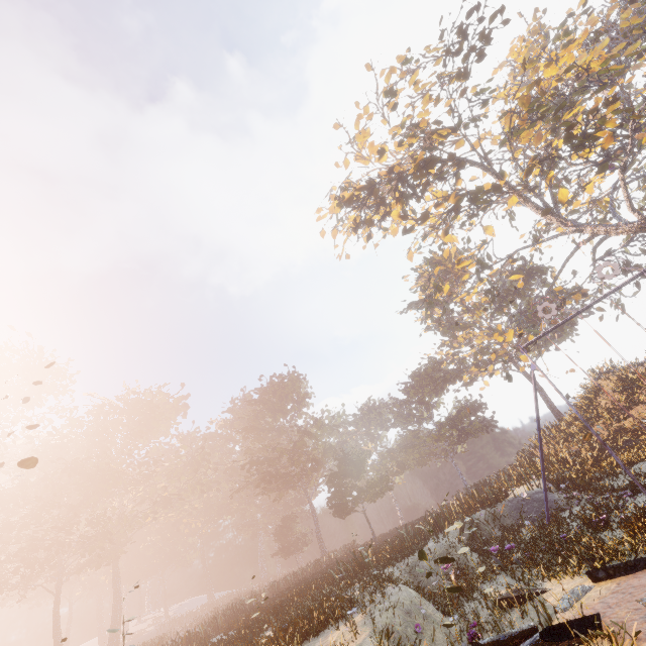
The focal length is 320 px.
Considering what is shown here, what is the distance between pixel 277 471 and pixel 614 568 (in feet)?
136

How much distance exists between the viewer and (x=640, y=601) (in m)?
5.41

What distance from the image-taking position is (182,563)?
6538 centimetres

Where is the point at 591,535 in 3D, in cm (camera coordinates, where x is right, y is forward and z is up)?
(798, 958, -630)

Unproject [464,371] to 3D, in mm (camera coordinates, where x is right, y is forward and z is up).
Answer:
(19758, 45000, -6820)

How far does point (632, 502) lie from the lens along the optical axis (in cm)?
1030

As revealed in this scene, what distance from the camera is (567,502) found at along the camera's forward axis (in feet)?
46.7

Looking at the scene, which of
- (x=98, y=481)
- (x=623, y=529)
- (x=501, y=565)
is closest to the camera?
(x=623, y=529)

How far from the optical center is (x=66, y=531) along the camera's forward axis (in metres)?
32.8

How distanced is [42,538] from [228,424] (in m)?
34.8

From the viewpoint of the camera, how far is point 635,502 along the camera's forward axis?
10.6m

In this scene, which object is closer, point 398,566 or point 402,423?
point 398,566

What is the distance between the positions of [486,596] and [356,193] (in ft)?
76.3

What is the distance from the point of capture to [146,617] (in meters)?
79.6

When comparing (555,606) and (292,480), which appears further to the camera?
(292,480)

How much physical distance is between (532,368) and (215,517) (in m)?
71.3

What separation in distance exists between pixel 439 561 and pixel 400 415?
160ft

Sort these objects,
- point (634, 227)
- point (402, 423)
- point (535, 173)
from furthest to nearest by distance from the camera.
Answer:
point (402, 423), point (535, 173), point (634, 227)

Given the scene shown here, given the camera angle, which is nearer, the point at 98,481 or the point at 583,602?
the point at 583,602

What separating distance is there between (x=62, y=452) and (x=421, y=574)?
49.2 m

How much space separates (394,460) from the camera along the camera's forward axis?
51062 millimetres

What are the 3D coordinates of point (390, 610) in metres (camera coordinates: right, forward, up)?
(1.59, 7.63, -6.78)

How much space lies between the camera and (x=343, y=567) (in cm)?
1906
